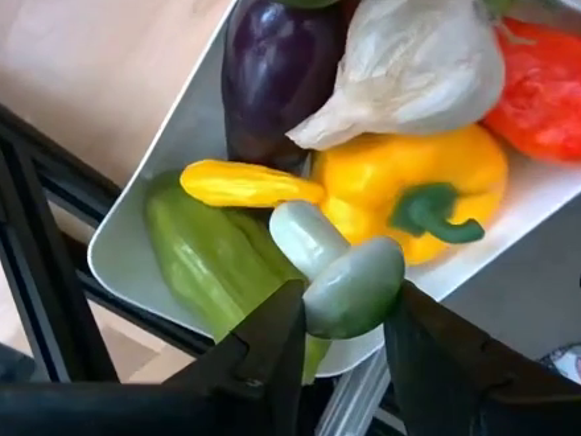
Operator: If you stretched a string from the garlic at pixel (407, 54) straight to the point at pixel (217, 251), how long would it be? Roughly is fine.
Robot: ~107 mm
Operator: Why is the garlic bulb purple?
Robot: It isn't purple, the garlic bulb is white.
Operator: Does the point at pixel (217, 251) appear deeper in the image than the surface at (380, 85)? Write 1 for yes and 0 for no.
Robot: 1
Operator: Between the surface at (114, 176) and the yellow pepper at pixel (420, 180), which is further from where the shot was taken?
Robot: the surface at (114, 176)
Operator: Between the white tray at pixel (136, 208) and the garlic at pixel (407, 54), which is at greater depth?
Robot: the white tray
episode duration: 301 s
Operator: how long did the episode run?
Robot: 301 s
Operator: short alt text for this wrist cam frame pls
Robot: Gripper over a tray of vegetables
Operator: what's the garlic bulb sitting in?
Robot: the white tray
